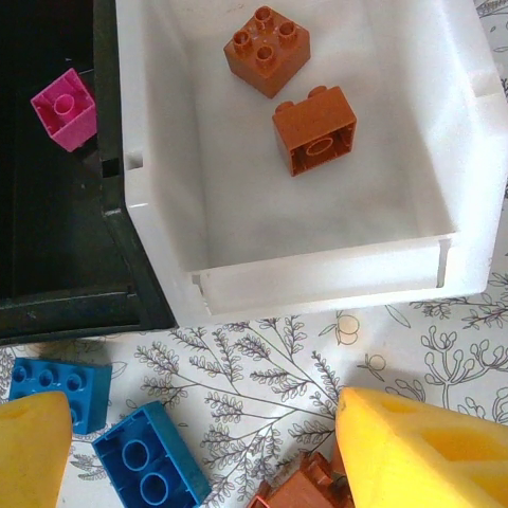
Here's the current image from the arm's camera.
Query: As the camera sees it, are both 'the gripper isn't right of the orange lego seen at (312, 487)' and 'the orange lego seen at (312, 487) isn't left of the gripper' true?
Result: yes
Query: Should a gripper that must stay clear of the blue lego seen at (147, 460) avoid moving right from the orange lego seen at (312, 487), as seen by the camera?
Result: no
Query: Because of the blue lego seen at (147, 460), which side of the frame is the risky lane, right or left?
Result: left
